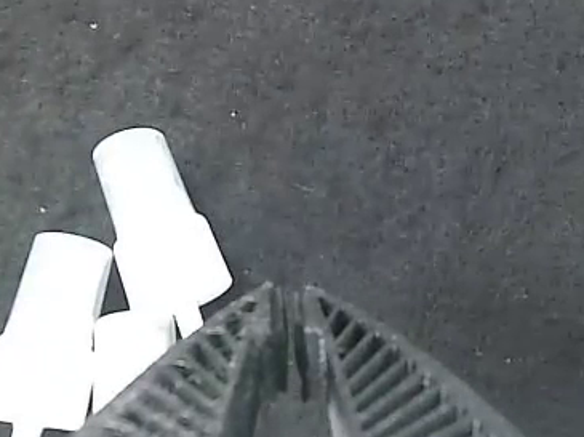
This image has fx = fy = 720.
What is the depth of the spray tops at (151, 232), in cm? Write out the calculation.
Actual size ≈ 2.0 cm
Endpoints: (114, 245), (202, 216)
Apparent size = √((202 - 114)² + (245 - 216)²) = 93 px
Distance = focal length · actual size / apparent size = 720 · 2.0 / 93 = 15.5 cm
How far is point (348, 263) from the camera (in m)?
0.169
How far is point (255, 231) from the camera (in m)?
0.172
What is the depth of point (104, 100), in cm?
18.4
